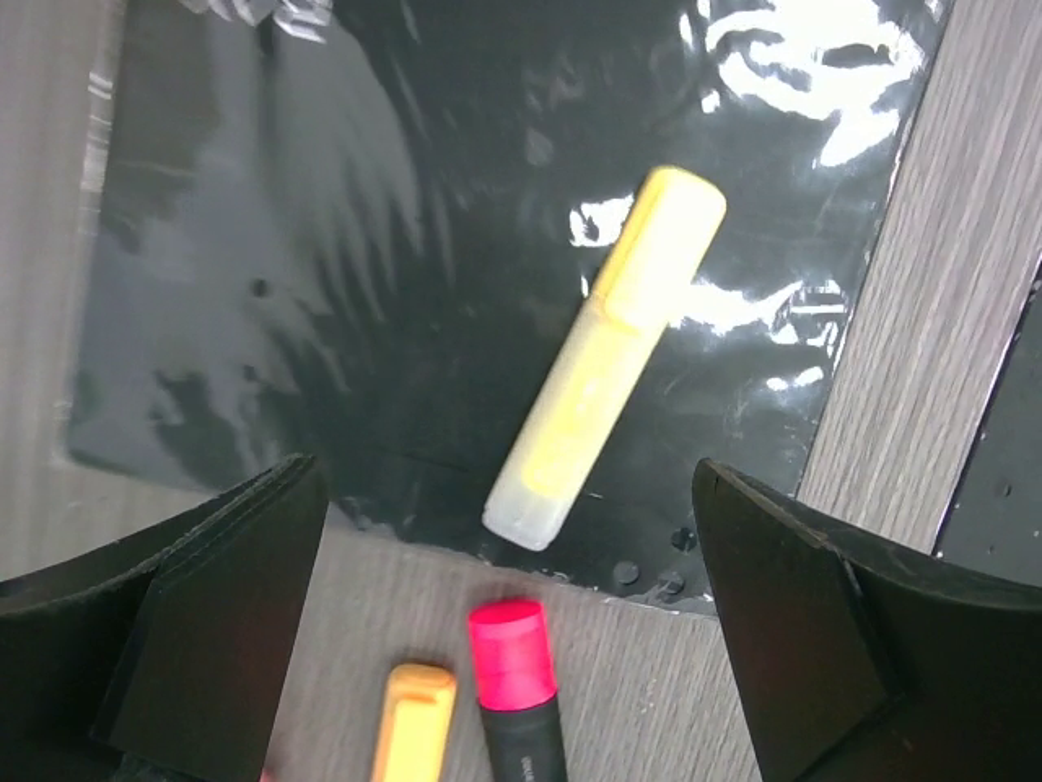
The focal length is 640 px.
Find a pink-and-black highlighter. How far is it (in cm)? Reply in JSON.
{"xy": [508, 631], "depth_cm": 20.7}
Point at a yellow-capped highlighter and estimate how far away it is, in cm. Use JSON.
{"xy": [678, 210], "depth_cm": 17.9}
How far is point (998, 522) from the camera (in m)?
0.221
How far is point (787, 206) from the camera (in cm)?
19.8
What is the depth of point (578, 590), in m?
0.223
